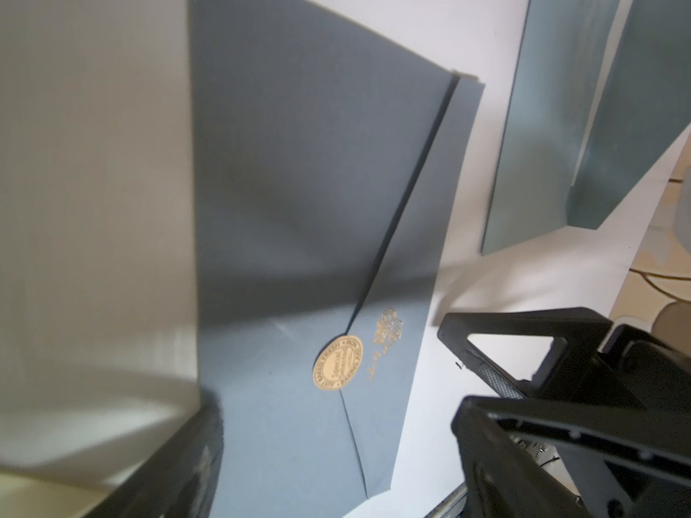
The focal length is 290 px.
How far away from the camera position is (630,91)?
179 millimetres

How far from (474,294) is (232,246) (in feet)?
0.486

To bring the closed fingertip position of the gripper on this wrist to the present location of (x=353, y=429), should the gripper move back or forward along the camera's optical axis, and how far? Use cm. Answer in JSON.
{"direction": "forward", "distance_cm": 5.2}

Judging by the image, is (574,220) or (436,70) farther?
(574,220)

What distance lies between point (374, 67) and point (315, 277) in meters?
0.066

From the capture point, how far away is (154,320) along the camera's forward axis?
7.8 cm

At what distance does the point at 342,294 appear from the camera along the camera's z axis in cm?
11.4

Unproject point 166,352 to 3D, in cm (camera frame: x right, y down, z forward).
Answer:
(-5.2, 2.5, 8.3)

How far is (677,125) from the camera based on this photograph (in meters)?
0.166

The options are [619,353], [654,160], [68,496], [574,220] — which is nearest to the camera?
[68,496]

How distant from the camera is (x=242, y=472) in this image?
11.4cm

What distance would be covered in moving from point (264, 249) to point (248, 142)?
29mm

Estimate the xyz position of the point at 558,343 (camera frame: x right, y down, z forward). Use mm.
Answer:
(117, 44, 161)

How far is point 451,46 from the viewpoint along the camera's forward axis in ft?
0.341

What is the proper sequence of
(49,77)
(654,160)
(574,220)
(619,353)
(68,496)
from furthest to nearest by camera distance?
(574,220)
(654,160)
(619,353)
(68,496)
(49,77)

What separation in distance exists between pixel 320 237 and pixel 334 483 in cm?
13.2

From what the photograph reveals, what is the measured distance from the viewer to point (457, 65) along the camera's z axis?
0.109 m

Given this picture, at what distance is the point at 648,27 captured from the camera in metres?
0.169

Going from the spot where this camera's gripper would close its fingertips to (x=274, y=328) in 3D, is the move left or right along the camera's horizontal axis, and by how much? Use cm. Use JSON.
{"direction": "left", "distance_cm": 2.4}

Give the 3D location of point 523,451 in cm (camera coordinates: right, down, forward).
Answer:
(4.5, 4.5, 7.3)

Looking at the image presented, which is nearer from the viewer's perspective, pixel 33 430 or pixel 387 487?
pixel 33 430

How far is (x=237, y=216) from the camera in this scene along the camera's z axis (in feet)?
0.268

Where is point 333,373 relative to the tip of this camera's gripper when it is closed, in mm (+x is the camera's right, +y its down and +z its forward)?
(-4, -4, 30)

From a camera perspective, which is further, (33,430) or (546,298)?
(546,298)

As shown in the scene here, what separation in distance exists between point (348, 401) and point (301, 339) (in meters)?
0.048

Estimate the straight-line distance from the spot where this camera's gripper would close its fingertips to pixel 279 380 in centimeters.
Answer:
2.9

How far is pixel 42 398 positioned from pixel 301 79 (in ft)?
0.328
